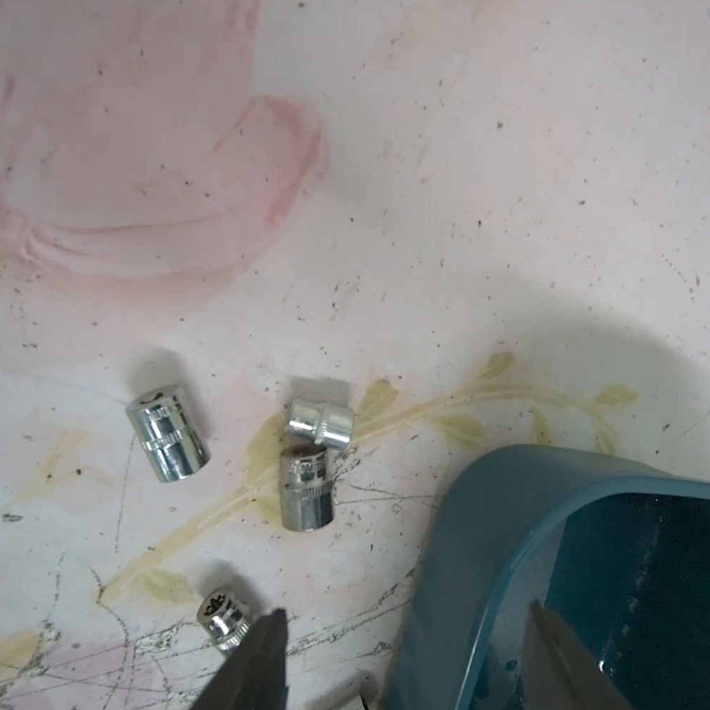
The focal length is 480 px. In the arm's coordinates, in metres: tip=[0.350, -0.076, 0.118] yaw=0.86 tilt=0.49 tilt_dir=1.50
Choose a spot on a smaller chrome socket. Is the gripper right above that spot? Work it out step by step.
Smaller chrome socket: at (324, 423)
Spot straight below the gripper: (314, 478)
Error right in the picture: about 0.005 m
Error up in the picture: about 0.019 m
Picture right, in the arm's axes = (cos(yaw), sin(yaw)) = (cos(0.86), sin(0.86)) = (0.652, 0.758)
Picture up, in the arm's axes = (-sin(yaw), cos(yaw)) = (-0.758, 0.652)
Move = error right * picture right + error up * picture up = 0.005 * (0.652, 0.758) + 0.019 * (-0.758, 0.652) = (-0.011, 0.016) m
New position = tip + move = (0.350, -0.076) + (-0.011, 0.016) = (0.339, -0.060) m
Length of the move = sqrt((-0.011)^2 + 0.016^2) = 0.019 m
Lined up (within 0.02 m)? 0.019 < 0.02, so yes
